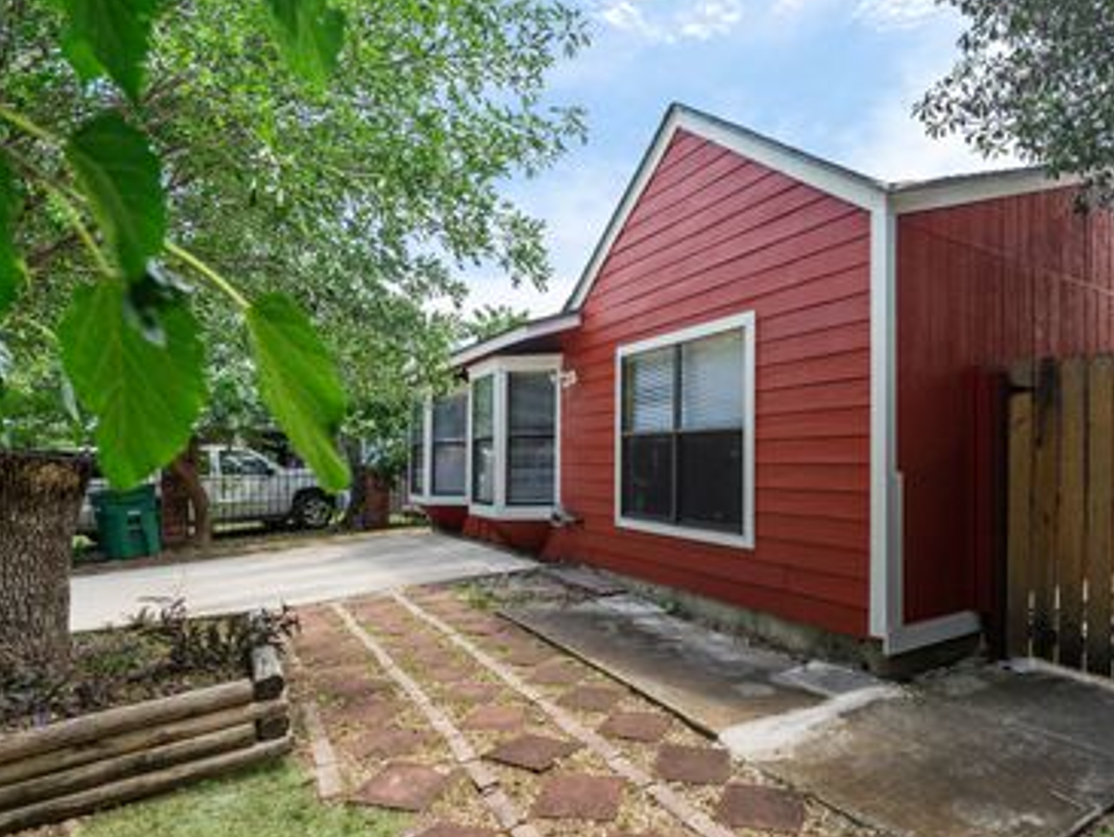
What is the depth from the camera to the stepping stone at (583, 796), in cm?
284.2
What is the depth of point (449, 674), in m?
4.379
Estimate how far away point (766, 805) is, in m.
2.783
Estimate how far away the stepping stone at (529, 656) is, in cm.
470.3
